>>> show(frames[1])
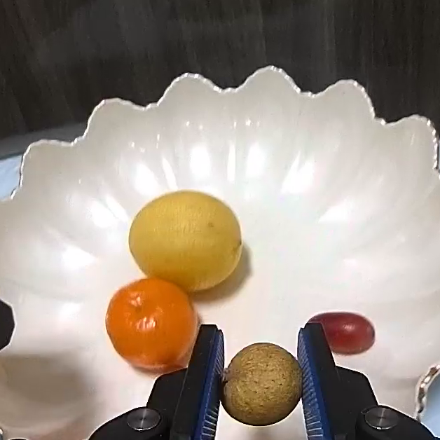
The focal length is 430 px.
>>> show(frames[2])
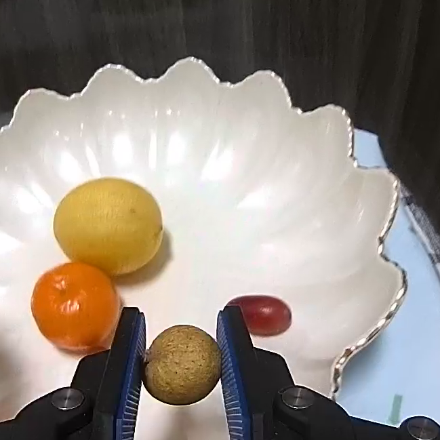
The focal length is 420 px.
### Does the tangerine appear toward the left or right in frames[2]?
left

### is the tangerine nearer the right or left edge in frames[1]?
left

